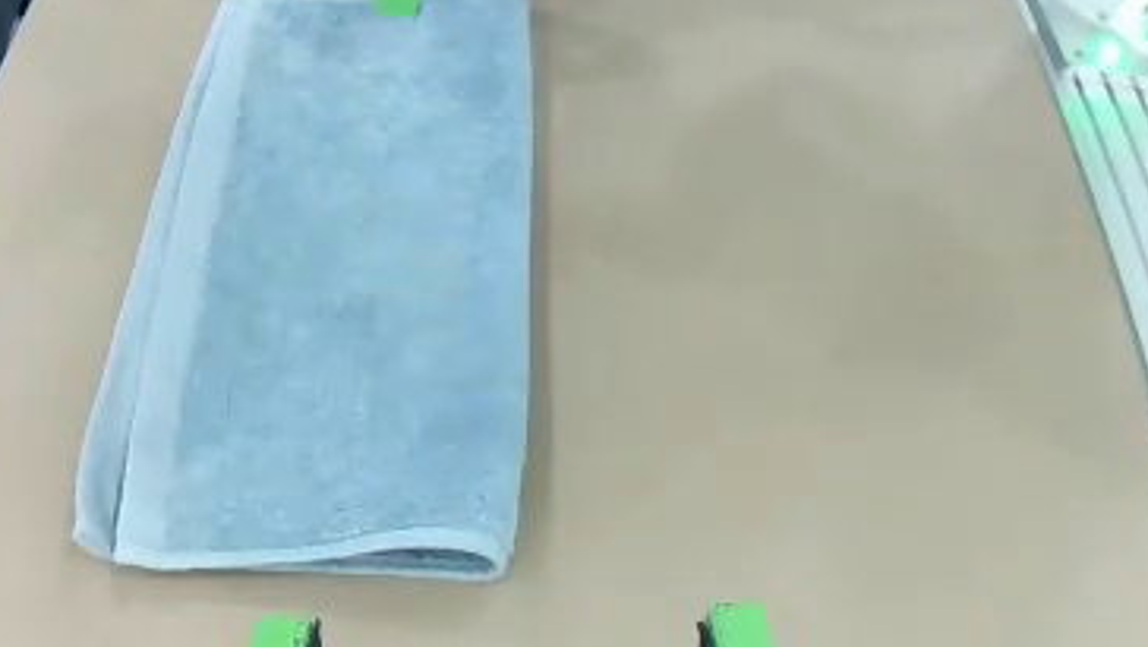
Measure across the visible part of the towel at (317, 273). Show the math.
True size ≈ 18.1 cm
Edges: (134, 268), (528, 280)
Apparent size = √((528 - 134)² + (280 - 268)²) = 394 px
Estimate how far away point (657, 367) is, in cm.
48.8
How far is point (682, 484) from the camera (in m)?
0.458
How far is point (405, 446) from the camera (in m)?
0.463
